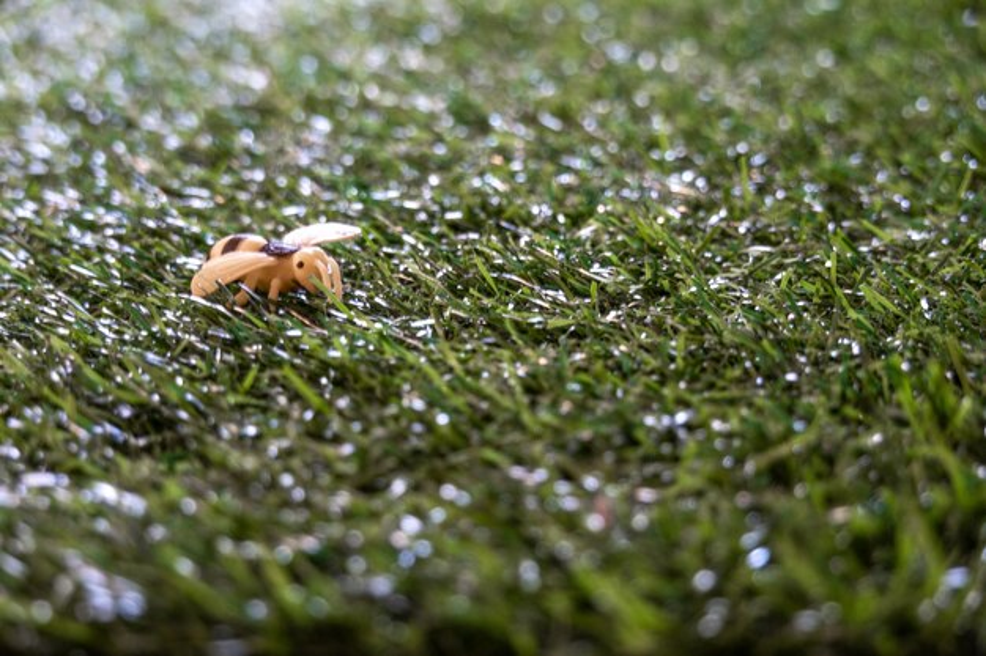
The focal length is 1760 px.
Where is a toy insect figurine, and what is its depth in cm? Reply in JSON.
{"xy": [274, 261], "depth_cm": 41.1}
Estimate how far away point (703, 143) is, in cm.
50.4
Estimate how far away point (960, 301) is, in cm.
40.2
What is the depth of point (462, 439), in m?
0.36
